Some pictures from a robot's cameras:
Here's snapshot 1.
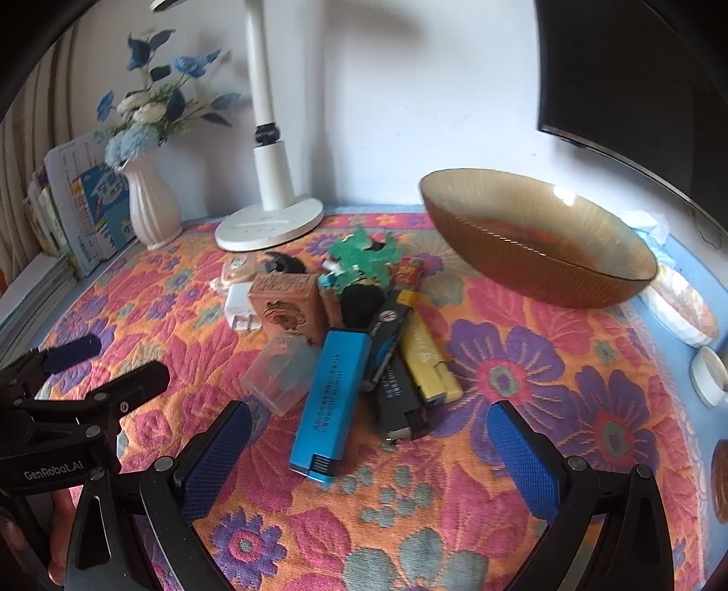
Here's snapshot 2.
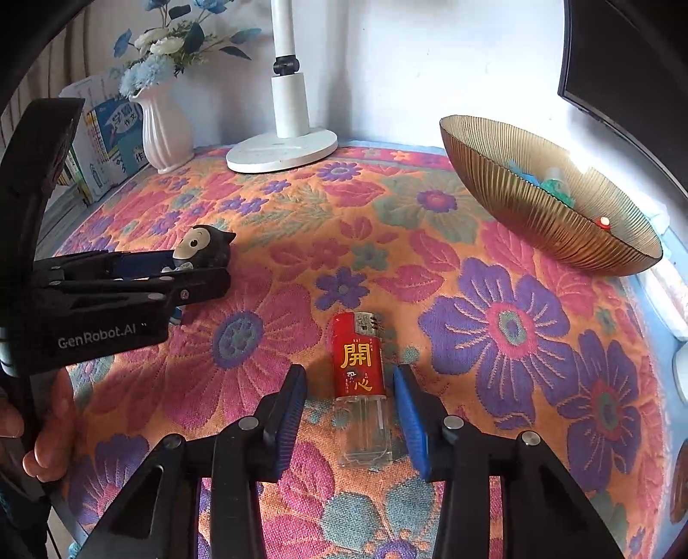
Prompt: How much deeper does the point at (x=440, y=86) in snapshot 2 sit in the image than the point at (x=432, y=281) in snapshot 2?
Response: 11.1 cm

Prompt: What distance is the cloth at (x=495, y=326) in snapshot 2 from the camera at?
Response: 14.0 cm

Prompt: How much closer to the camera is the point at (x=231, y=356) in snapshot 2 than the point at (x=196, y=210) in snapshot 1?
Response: 33.9 cm

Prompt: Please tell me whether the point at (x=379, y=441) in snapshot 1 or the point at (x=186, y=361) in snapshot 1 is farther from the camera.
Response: The point at (x=186, y=361) in snapshot 1

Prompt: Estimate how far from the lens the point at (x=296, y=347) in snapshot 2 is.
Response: 13.6 cm

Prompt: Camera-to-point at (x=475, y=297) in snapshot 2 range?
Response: 15.5 cm

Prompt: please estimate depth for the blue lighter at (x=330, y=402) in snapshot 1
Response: 13.4 cm

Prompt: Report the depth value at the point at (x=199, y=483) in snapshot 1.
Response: 6.3 cm

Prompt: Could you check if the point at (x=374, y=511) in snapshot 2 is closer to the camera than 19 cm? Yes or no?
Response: Yes

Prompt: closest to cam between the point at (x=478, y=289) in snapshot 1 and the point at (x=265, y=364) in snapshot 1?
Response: The point at (x=265, y=364) in snapshot 1

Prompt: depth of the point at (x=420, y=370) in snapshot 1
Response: 16.3 cm

